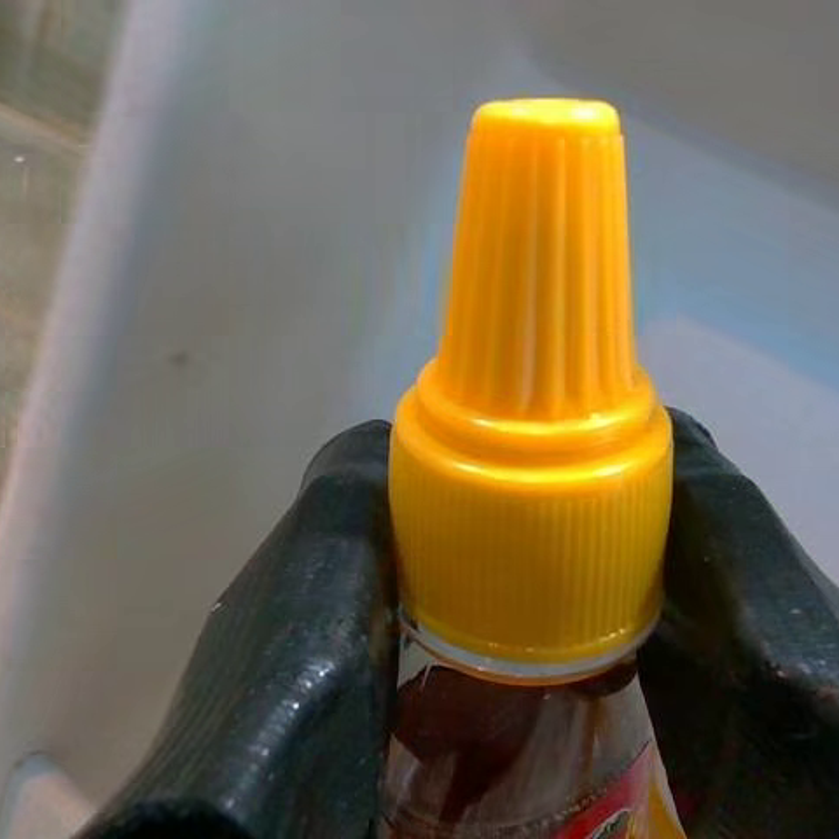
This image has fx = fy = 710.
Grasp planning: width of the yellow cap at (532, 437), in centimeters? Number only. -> 2.2
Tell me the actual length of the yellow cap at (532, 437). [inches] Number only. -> 1.9
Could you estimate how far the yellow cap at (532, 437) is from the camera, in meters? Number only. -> 0.059
